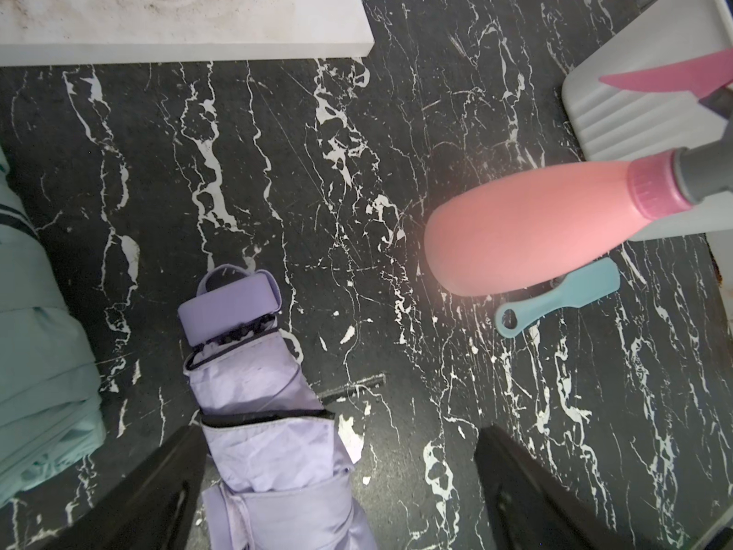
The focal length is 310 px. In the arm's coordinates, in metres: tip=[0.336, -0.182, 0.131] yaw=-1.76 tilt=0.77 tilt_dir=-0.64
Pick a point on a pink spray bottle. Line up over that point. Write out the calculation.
Pink spray bottle: at (522, 230)
Where the gripper would land: (289, 400)
Error right in the image ~ 0.133 m
Error up in the image ~ 0.090 m
Image right, in the arm's axes = (cos(yaw), sin(yaw)) = (cos(-1.76), sin(-1.76)) = (-0.188, -0.982)
Image up, in the arm's axes = (-sin(yaw), cos(yaw)) = (0.982, -0.188)
Move = error right * image right + error up * image up = 0.133 * (-0.188, -0.982) + 0.090 * (0.982, -0.188) = (0.063, -0.148) m
New position = tip + move = (0.336, -0.182) + (0.063, -0.148) = (0.399, -0.330) m
Distance to move = sqrt(0.063**2 + (-0.148)**2) = 0.161 m
Lined up to begin with (within 0.02 m)? 0.161 >= 0.02, so no
